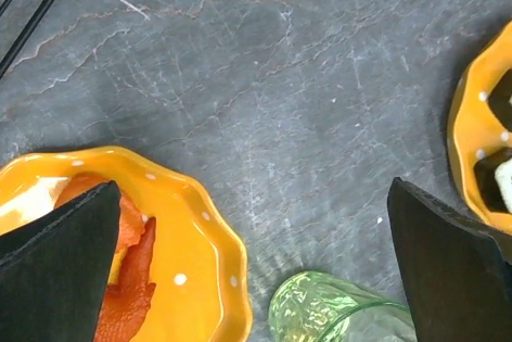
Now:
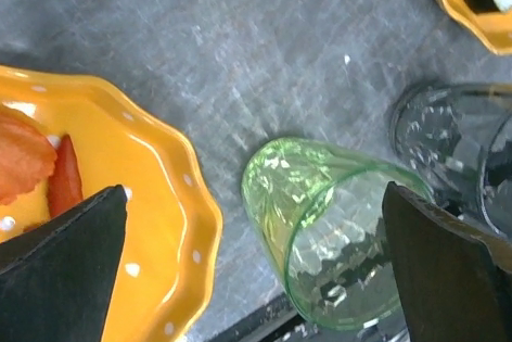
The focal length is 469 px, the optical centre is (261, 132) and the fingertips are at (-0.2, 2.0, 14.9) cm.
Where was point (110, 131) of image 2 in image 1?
[186, 224]
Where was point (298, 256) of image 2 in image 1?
out of view
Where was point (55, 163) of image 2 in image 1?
[141, 236]
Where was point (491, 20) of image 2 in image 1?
[502, 218]
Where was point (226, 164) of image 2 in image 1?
[263, 279]
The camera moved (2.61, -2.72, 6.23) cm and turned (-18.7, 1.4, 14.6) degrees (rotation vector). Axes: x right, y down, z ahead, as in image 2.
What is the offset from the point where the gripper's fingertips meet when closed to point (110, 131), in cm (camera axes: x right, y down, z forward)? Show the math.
In image 1: (186, 224)
Lens distortion: small
With the camera's turn undone = (186, 224) rotated by (18.7, -1.4, -14.6) degrees = (181, 88)
Shift in x = 181 - 110 = 71 px
Pixels from centre = 181 - 261 = -80 px
Depth = (focal length * move right - pixels from centre * move ahead) / shift = (469 * 2.61 - (-80) * 6.23) / 71 = (1224.09 - (-498.4)) / 71 = 1722.49 / 71 = 24.3 cm
Right of the camera = (x - centre x) * depth / focal length = (110 - 261) * 24.3 / 469 = -7.8 cm
Down from the camera = (y - centre y) * depth / focal length = (131 - 132) * 24.3 / 469 = -0.1 cm
Offset = (right, down, depth) - fingertips = (-7.8, -0.1, 24.3) - (-0.2, 2.0, 14.9) = (-7.6, -2.1, 9.4) cm
Would closing now pinch that exact spot? no
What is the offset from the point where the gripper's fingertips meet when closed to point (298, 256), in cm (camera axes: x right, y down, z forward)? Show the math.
In image 1: out of view, so can't triangulate
Depth: about 23.4 cm
Right of the camera = (x - centre x) * depth / focal length = (298 - 261) * 23.4 / 469 = 1.8 cm
Down from the camera = (y - centre y) * depth / focal length = (256 - 132) * 23.4 / 469 = 6.2 cm
Offset = (right, down, depth) - fingertips = (1.8, 6.2, 23.4) - (-0.2, 2.0, 14.9) = (2.0, 4.2, 8.5) cm
Would closing now pinch that exact spot? no
